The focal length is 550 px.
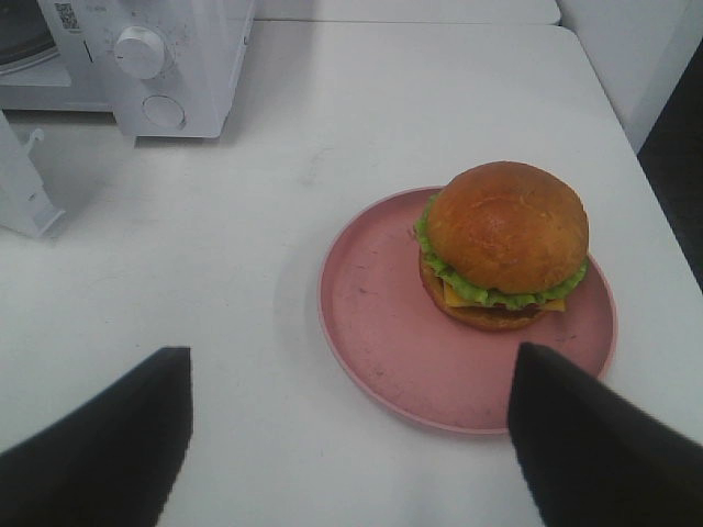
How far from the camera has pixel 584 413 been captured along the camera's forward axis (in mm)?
89

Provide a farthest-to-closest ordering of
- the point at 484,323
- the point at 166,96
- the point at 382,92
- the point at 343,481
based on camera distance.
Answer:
1. the point at 382,92
2. the point at 166,96
3. the point at 484,323
4. the point at 343,481

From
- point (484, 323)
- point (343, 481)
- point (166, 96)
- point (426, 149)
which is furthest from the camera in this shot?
point (426, 149)

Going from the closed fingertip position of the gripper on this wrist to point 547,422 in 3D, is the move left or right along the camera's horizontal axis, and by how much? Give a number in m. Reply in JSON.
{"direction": "right", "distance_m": 0.036}

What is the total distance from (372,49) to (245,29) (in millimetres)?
151

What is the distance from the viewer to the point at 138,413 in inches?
3.58

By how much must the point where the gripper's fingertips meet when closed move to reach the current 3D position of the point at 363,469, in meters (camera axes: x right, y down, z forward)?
(0.007, 0.109, 0.220)

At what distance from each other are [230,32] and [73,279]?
0.279m

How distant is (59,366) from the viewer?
384 mm

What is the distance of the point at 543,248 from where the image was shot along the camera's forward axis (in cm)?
33.0

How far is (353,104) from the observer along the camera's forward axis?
58.9 cm

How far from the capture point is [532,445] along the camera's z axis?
10.9 centimetres

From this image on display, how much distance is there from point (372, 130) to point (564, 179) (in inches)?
7.55

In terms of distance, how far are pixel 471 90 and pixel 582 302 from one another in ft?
0.987

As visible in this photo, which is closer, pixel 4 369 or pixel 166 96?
pixel 4 369

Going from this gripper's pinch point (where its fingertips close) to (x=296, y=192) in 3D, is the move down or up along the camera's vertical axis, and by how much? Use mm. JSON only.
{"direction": "up", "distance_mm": 76}

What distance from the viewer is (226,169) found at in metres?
0.519

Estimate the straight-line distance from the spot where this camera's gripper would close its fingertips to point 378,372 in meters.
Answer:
0.264

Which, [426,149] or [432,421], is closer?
[432,421]

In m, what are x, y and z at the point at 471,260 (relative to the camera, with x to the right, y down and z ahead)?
(0.076, 0.012, 0.347)

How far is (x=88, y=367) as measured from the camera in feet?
1.259

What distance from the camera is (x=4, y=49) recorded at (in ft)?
1.639

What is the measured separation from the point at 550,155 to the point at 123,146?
1.372ft

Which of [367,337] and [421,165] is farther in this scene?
[421,165]

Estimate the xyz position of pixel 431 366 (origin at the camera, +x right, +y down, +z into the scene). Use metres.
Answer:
(0.055, 0.086, 0.381)

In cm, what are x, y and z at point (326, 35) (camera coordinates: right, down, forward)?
(-3.0, -25.5, 68.0)

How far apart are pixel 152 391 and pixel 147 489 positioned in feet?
0.055
